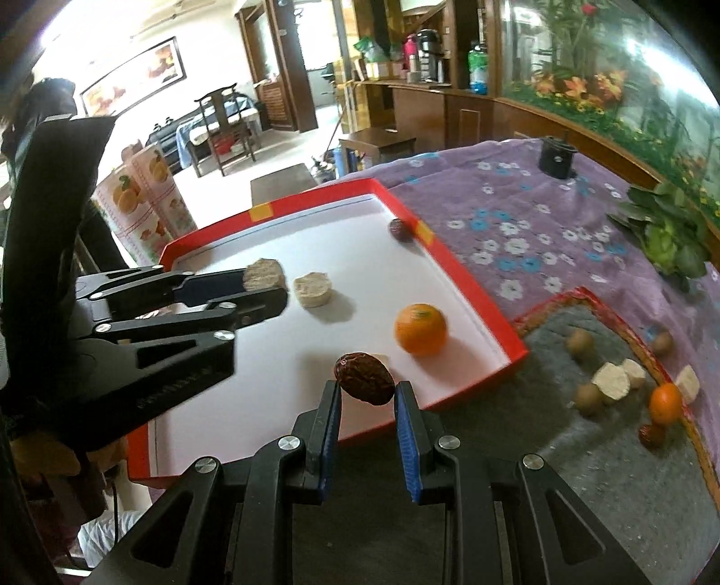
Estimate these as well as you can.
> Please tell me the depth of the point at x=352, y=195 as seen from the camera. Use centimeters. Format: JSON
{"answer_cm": 30.9}
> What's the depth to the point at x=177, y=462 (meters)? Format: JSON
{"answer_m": 0.142}
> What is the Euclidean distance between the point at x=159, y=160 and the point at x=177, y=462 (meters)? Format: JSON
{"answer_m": 0.590}
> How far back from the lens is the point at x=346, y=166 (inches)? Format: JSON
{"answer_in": 59.6}
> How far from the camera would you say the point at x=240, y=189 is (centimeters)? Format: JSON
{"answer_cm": 211.3}
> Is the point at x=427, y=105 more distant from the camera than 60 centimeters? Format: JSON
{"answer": true}
